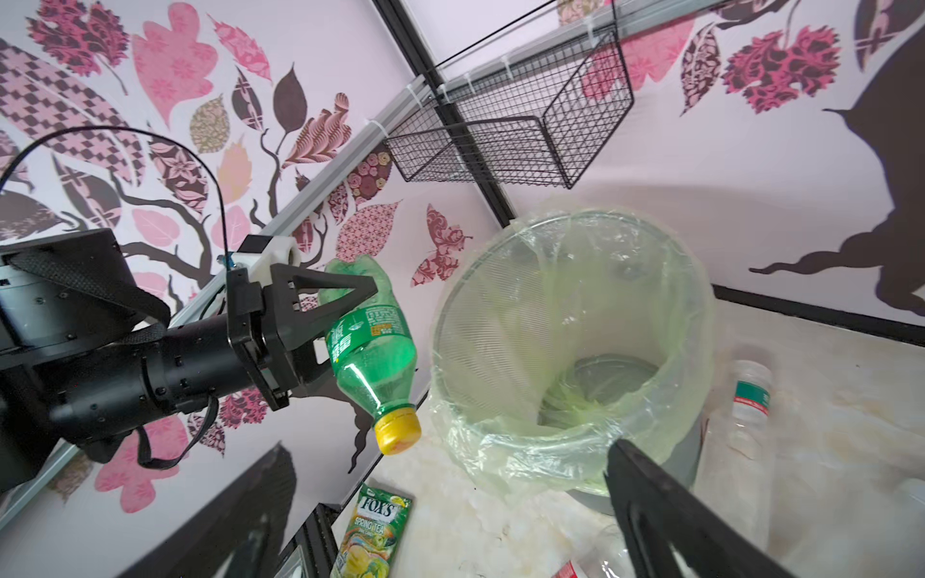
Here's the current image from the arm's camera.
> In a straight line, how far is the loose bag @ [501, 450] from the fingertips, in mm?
172
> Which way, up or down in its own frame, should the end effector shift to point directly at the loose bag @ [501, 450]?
down
